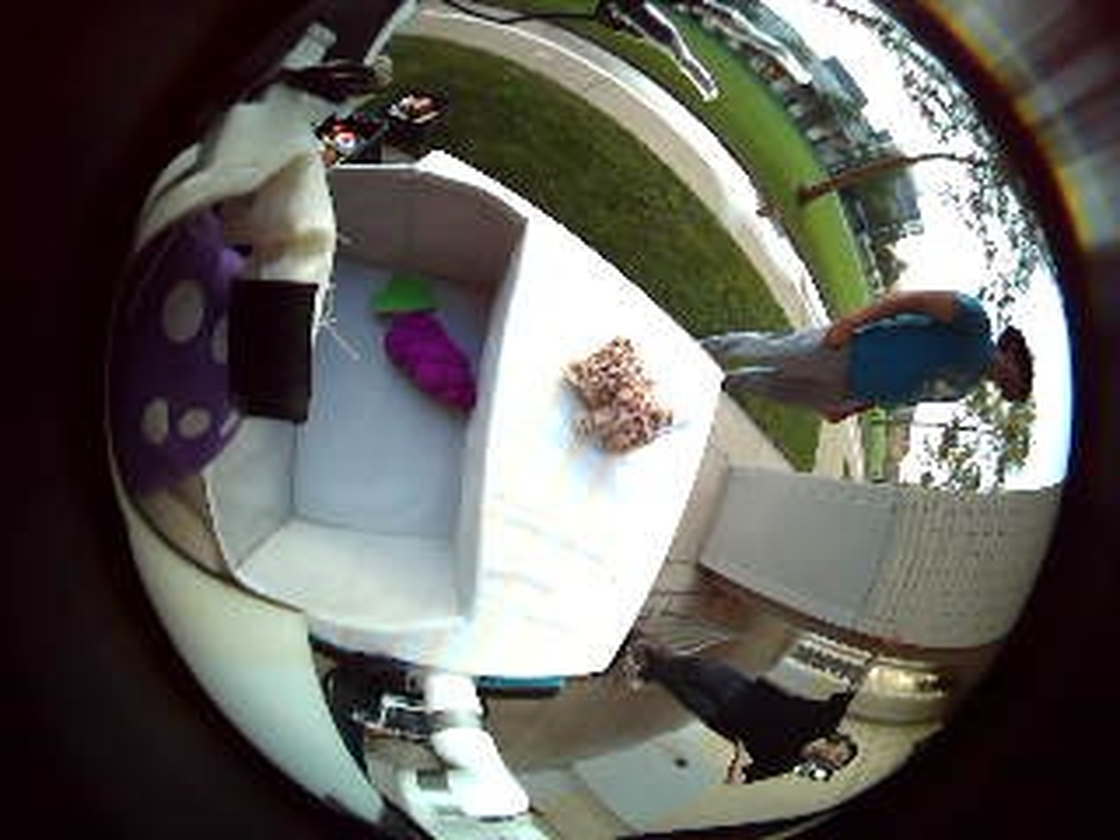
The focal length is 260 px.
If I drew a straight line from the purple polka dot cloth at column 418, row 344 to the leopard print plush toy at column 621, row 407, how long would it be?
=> Best guess: 246 millimetres.
